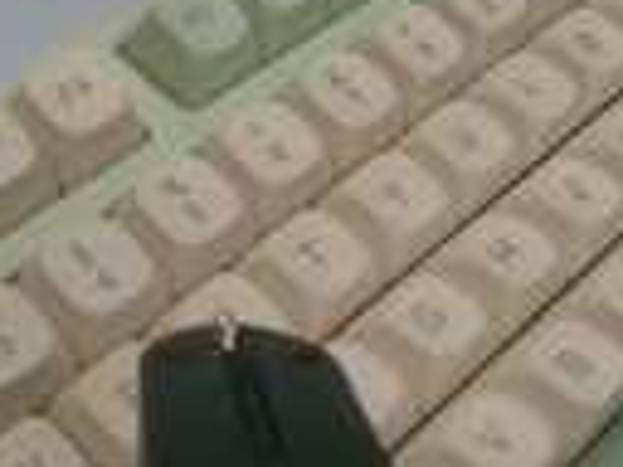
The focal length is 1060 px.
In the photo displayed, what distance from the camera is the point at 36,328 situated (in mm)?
143

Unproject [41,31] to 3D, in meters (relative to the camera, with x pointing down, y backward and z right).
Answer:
(-0.045, -0.235, -0.060)

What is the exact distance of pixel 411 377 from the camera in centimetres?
15.6

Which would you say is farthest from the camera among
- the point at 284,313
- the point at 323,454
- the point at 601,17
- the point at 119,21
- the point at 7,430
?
the point at 601,17

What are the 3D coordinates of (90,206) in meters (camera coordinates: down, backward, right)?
(-0.004, -0.166, -0.035)

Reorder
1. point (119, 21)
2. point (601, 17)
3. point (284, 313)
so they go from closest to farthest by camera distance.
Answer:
point (284, 313)
point (119, 21)
point (601, 17)

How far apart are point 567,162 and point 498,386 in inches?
1.89

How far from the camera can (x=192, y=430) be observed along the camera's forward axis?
0.084 metres

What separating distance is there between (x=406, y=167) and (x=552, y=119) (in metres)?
0.031

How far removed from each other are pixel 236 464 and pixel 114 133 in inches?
3.98

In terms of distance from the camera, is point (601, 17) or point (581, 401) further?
point (601, 17)

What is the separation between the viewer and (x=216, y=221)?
16.2cm

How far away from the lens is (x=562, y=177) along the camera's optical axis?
18.7 centimetres

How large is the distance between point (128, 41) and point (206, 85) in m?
0.017

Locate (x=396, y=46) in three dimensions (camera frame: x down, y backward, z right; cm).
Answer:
(-3.2, -19.5, 1.4)

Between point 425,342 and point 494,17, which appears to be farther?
point 494,17

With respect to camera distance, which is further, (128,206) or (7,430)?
(128,206)

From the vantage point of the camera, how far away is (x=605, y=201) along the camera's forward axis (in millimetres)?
184

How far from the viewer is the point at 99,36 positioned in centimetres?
19.1

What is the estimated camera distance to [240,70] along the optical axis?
0.622 ft

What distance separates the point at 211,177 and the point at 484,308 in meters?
0.046

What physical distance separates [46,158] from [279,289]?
43 mm

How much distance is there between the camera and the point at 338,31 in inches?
8.00
